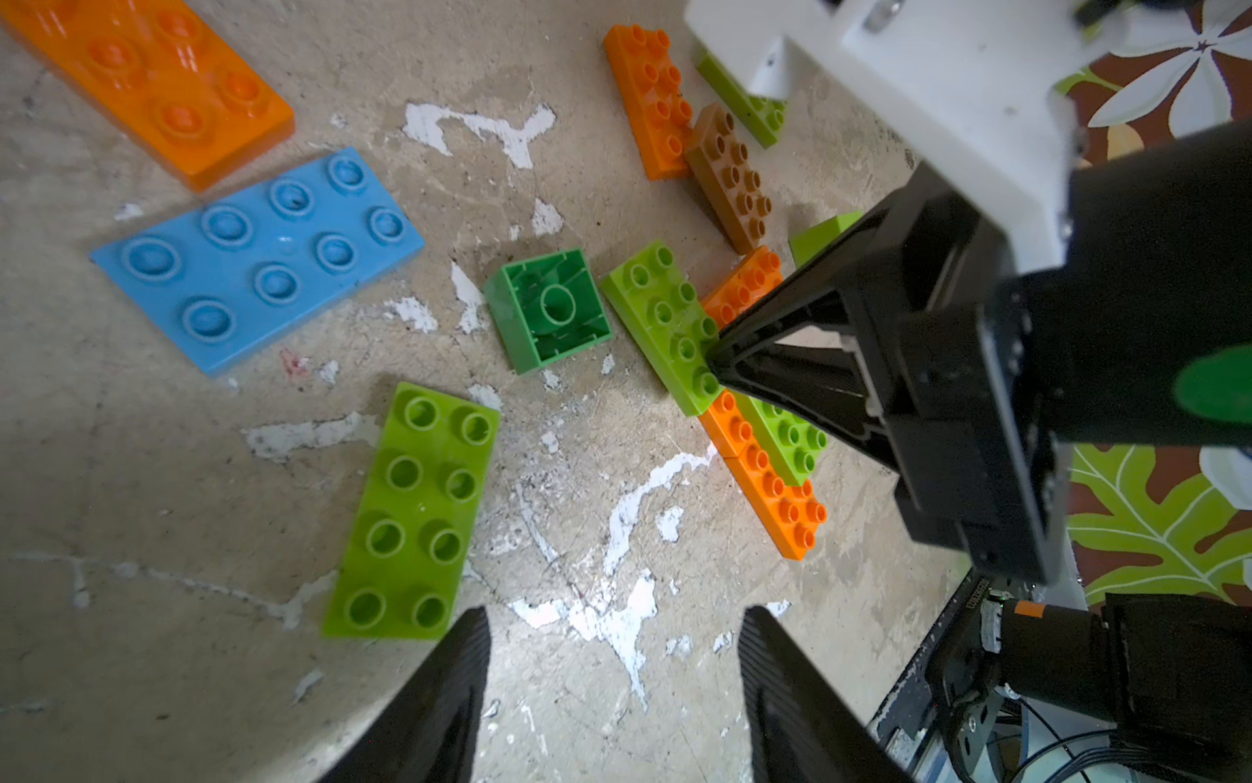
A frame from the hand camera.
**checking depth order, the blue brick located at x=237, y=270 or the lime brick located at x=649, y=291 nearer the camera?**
The blue brick.

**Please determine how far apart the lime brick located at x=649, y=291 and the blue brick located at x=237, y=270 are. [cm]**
12.5 cm.

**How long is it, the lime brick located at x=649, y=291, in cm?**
6.2 cm.

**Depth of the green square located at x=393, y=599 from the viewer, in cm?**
11.6 cm.

